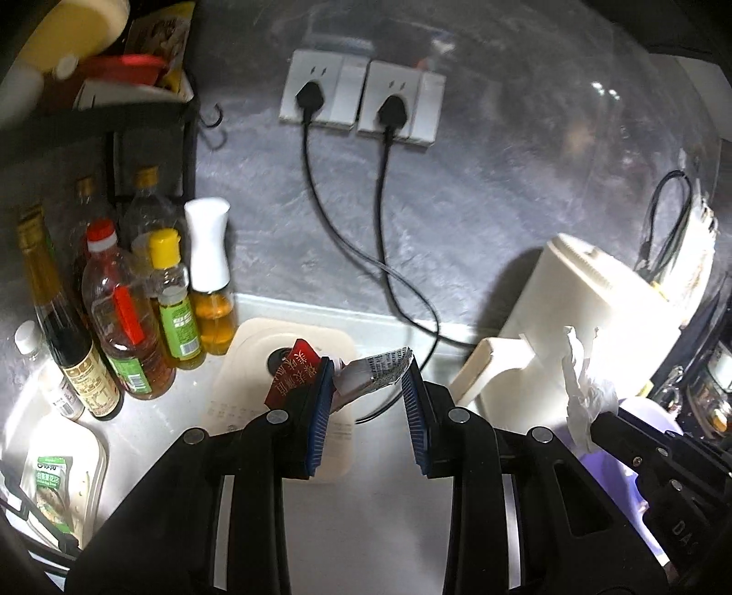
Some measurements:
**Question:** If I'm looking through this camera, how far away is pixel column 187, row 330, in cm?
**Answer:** I'd estimate 29.6 centimetres.

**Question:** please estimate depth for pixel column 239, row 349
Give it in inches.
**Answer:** Its depth is about 13.4 inches.

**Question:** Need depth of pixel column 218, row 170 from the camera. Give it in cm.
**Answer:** Somewhere near 29.6 centimetres.

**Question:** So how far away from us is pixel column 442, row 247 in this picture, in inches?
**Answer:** I'd say 14.3 inches.

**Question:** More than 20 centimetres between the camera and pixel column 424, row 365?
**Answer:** yep

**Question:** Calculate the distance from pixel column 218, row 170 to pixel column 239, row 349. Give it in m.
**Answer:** Estimated: 0.233 metres.

